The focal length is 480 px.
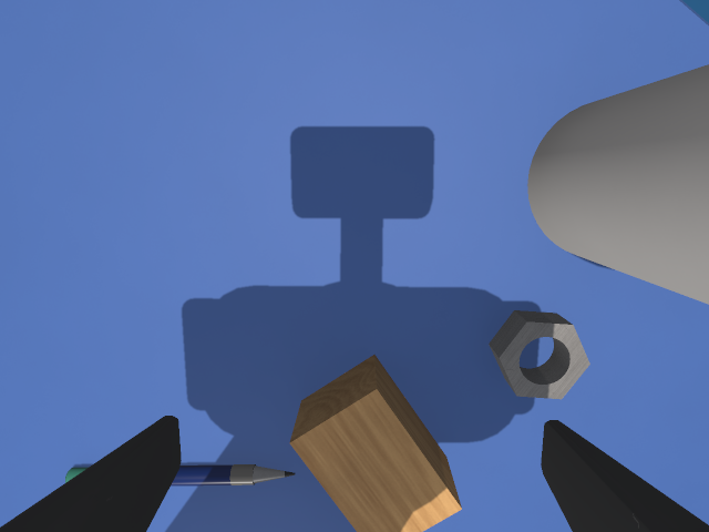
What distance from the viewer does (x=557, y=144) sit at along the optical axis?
17.5cm

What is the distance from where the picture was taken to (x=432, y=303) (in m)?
0.208

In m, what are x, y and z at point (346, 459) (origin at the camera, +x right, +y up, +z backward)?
(-0.003, -0.074, -0.184)

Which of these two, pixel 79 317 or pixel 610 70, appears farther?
pixel 79 317

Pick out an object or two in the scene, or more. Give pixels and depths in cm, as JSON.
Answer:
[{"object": "block", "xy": [374, 453], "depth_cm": 18.3}, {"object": "pen", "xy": [214, 474], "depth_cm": 21.7}, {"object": "nut", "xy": [551, 371], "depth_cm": 20.4}]

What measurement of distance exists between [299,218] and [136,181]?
0.230 feet

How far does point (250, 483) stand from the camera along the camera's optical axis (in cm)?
21.7

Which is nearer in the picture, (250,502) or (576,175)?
(576,175)

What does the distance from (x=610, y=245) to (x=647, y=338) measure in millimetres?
93

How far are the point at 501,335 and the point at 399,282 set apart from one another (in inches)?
1.93

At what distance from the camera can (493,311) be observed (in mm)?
208

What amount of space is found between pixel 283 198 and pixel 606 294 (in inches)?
5.68

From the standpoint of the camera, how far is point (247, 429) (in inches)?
8.70

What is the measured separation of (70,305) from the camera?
0.212m

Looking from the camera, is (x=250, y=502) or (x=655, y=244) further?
(x=250, y=502)

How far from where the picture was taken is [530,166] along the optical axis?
19.7cm

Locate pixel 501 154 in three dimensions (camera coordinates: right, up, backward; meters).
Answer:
(0.060, 0.046, -0.196)

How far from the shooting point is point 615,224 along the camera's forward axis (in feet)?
0.436
